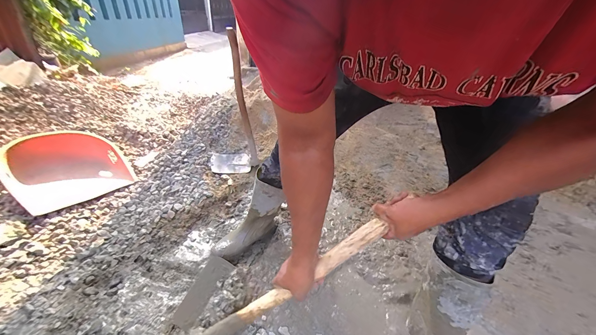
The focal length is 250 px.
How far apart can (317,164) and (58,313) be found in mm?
925

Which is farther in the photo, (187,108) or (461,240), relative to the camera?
(187,108)

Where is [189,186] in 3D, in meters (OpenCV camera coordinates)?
(-0.544, 0.097, 1.260)

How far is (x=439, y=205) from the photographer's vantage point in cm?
41.5

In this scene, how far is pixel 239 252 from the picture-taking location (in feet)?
3.128

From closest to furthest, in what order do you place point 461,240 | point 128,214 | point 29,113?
point 461,240 < point 128,214 < point 29,113

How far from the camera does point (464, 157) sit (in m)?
0.524

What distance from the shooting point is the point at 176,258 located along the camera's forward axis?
960 mm

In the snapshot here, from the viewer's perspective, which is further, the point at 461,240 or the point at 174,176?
the point at 174,176

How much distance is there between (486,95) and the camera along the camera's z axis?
27.8 centimetres

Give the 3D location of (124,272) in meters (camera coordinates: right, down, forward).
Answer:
(-0.617, 0.373, 0.891)

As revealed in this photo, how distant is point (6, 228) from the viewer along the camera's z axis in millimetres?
901

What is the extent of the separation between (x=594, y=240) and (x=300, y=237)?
1.368m

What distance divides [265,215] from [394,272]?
0.490 m

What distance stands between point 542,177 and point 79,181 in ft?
5.409

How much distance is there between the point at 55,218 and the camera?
1.014m

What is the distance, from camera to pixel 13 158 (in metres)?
1.056

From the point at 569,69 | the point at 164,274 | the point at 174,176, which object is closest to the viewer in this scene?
the point at 569,69

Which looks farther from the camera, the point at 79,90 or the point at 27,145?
the point at 79,90

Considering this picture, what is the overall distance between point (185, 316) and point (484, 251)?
30.32 inches

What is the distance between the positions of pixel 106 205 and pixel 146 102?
1692 millimetres

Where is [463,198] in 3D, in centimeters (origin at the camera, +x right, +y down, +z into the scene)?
(25.6, 4.9, 38.8)

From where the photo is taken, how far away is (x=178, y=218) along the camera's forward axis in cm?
109.8
